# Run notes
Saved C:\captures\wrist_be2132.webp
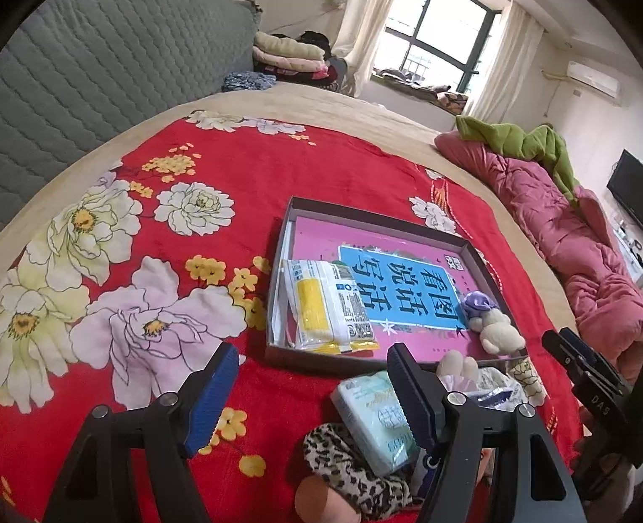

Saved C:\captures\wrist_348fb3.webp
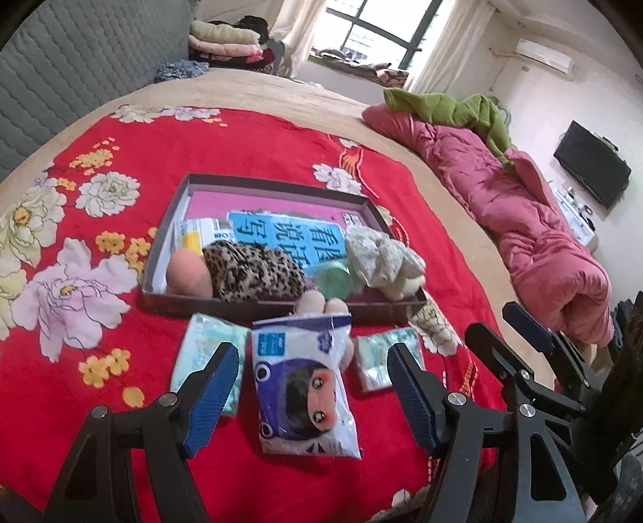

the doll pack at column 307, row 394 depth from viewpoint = 15.9 cm
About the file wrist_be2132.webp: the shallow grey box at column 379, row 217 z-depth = 36.8 cm
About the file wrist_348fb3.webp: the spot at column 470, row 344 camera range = 13.6 cm
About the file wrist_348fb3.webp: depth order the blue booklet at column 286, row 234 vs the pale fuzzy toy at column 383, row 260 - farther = The blue booklet
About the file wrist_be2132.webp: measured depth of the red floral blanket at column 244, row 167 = 40.2 cm
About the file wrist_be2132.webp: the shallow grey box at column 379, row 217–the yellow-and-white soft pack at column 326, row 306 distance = 18.9 cm
